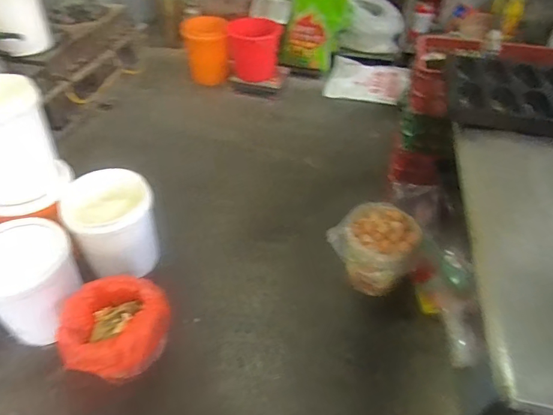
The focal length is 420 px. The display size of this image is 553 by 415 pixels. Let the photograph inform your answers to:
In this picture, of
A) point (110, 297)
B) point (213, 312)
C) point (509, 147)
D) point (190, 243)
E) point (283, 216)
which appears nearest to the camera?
point (509, 147)

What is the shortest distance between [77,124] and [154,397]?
1.808m

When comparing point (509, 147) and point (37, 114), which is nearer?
point (509, 147)

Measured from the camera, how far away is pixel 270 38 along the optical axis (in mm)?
2690

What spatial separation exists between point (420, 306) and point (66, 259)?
127.5cm

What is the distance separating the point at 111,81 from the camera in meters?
2.578

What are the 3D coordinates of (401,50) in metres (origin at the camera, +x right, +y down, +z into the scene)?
(0.794, -0.999, 2.642)

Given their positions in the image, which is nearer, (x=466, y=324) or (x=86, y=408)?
(x=86, y=408)

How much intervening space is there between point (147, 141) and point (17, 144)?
3.376ft

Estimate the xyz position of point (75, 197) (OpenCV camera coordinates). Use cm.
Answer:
(-77.1, -3.8, 160.0)

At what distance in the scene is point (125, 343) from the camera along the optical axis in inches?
46.76

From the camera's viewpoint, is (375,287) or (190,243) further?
(190,243)

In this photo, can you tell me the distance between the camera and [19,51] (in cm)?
207.2

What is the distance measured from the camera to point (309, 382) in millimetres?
1373

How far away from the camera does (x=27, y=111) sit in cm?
139.8

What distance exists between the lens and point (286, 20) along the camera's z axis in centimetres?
260.8

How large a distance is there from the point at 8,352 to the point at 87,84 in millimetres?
1591

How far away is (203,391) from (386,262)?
745 millimetres

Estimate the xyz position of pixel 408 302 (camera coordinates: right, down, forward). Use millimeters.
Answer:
(499, 360, 1579)

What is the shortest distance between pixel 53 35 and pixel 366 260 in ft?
6.658

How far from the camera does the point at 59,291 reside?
1.393 meters

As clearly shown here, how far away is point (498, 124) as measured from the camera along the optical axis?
1223 millimetres

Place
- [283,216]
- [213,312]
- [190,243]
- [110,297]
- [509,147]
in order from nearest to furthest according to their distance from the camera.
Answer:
[509,147], [110,297], [213,312], [190,243], [283,216]
